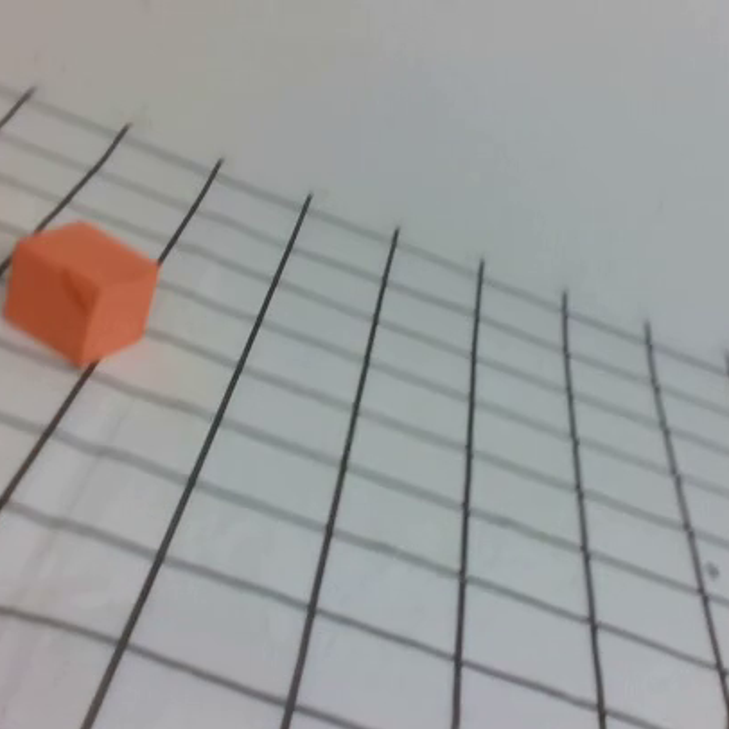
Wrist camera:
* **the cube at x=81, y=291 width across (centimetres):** 4
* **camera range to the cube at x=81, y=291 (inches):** 12
